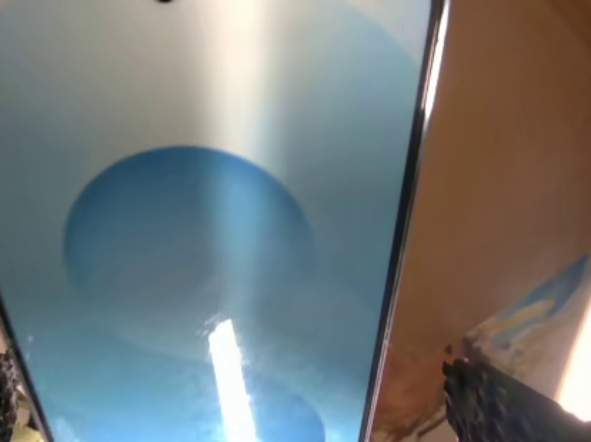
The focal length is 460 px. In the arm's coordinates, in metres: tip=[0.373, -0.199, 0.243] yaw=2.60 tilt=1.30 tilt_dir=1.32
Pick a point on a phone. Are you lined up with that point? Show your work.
Phone: at (176, 100)
Spot straight below the gripper: (237, 377)
Gap right in the picture: about 0.030 m (measured in the arm's xy plane; from this camera angle, the point appears left of the landing spot)
Gap up in the picture: about 0.027 m
Picture right, in the arm's axes = (cos(yaw), sin(yaw)) = (cos(2.60), sin(2.60)) = (-0.857, 0.516)
Picture up, in the arm's axes = (-sin(yaw), cos(yaw)) = (-0.516, -0.857)
Move = gap right * picture right + gap up * picture up = 0.030 * (-0.857, 0.516) + 0.027 * (-0.516, -0.857) = (-0.040, -0.008) m
Target = tip + move = (0.373, -0.199) + (-0.040, -0.008) = (0.333, -0.207) m
Length of the move = sqrt((-0.040)^2 + (-0.008)^2) = 0.041 m
Lined up (within 0.02 m)? 0.041 >= 0.02, so no
